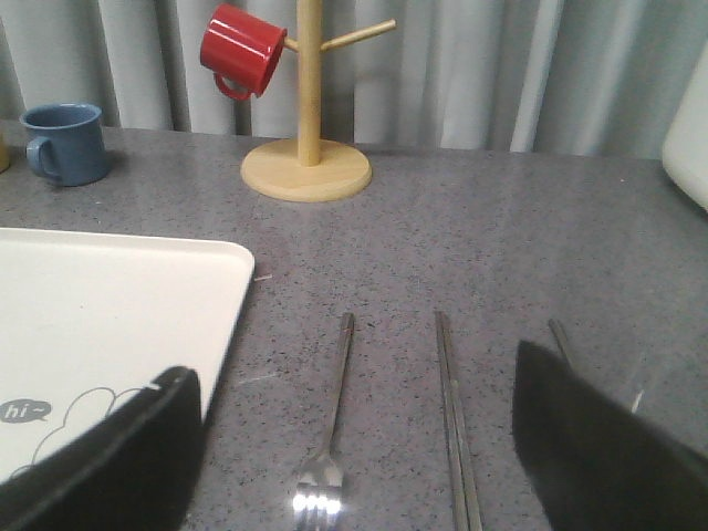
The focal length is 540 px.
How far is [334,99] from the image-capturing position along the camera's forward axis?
0.717 m

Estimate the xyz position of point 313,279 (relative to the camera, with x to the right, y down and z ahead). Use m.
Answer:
(-0.031, 0.022, 0.457)

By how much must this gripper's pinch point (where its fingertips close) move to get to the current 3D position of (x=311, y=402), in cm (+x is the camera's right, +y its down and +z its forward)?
(-2.8, 6.4, 23.4)

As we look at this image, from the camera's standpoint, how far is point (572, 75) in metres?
0.695

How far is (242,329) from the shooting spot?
1.320ft

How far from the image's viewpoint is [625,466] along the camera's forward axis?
2.95 inches

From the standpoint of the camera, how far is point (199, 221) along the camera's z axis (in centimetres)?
52.5

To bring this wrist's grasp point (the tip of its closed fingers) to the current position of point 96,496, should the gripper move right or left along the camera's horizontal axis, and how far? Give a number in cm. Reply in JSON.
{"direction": "left", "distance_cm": 3.6}

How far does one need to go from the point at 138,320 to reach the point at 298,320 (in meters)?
0.116

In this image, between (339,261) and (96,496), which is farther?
(339,261)

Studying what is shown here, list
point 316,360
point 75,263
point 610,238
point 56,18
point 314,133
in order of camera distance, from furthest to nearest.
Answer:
point 56,18, point 314,133, point 610,238, point 75,263, point 316,360

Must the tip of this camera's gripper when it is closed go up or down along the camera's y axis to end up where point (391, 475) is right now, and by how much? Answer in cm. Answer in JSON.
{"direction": "down", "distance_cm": 9.4}

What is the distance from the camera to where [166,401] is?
9.6cm

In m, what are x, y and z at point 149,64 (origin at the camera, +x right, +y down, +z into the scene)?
(-0.252, -0.236, 0.689)

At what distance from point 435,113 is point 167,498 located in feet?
2.202

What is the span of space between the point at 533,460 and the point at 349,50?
0.626 m

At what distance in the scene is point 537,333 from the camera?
1.366ft

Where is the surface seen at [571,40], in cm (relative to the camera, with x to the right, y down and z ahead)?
(27.0, -26.0, 67.3)

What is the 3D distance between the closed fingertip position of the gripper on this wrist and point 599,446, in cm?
4.8

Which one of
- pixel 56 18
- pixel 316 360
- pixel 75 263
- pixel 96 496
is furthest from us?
pixel 56 18

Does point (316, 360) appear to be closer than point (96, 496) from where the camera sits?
No

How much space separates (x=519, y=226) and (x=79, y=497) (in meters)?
0.524

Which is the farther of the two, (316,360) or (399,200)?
(399,200)

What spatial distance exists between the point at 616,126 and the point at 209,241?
550 millimetres

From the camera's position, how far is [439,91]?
2.277 ft

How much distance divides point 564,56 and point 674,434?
0.498m

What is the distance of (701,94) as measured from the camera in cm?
57.1
